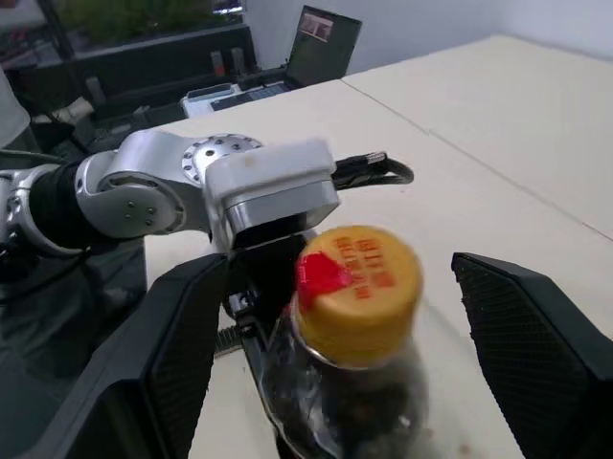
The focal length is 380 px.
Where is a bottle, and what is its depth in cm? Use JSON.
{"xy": [343, 391], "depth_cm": 10.2}
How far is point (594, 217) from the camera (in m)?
0.327
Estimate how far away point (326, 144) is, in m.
0.136
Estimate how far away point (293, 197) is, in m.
0.133
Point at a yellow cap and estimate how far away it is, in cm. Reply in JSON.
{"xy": [358, 324], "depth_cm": 8.4}
